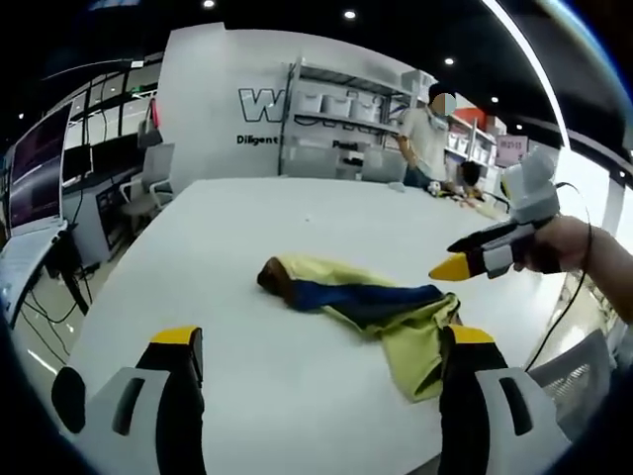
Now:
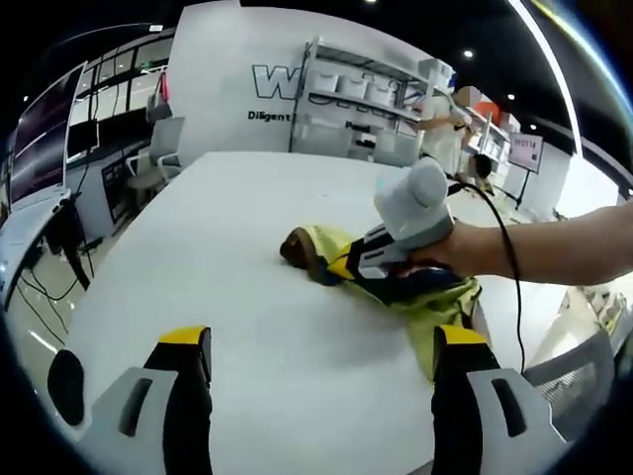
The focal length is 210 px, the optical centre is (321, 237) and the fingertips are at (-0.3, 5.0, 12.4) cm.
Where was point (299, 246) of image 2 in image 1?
[275, 274]
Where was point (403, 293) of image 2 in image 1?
[377, 315]
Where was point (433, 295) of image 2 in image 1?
[408, 314]
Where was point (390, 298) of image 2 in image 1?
[364, 320]
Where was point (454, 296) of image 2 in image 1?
[430, 313]
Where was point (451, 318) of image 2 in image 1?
[427, 334]
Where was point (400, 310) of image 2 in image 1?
[375, 331]
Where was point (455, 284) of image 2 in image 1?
[430, 301]
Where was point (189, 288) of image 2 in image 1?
[179, 314]
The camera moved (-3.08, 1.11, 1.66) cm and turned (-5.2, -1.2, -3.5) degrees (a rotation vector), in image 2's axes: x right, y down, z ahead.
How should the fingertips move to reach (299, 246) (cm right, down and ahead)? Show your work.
In image 1: (275, 274)
Lens distortion: small
With the camera's turn undone = (275, 274) rotated by (5.2, 1.2, 3.5) degrees = (279, 252)
Parallax in x = 279 - 299 = -20 px
Pixels from centre = 279 - 321 = -42 px
Depth = (focal length · move right - pixels from centre · move ahead) / parallax = (210 · (-3.08) - (-42) · 1.66) / (-20) = (-646.8 - (-69.72)) / (-20) = -577.08 / (-20) = 28.9 cm
Right of the camera = (x - centre x) · depth / focal length = (299 - 321) · 28.9 / 210 = -3.0 cm
Down from the camera = (y - centre y) · depth / focal length = (246 - 237) · 28.9 / 210 = 1.2 cm
From the fingertips = (right, down, depth) - fingertips = (-3.0, 1.2, 28.9) - (-0.3, 5.0, 12.4) = (-2.7, -3.8, 16.5) cm
Between the fingers? no
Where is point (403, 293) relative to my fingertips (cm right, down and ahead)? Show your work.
In image 1: (377, 315)
Lens distortion: too large to triangulate
Depth by eye ≈ 24.7 cm
Right of the camera ≈ 10.3 cm
Down from the camera ≈ 7.2 cm
From the fingertips = (right, down, depth) - fingertips = (10.3, 7.2, 24.7) - (-0.3, 5.0, 12.4) = (10.6, 2.2, 12.3) cm
Between the fingers? no
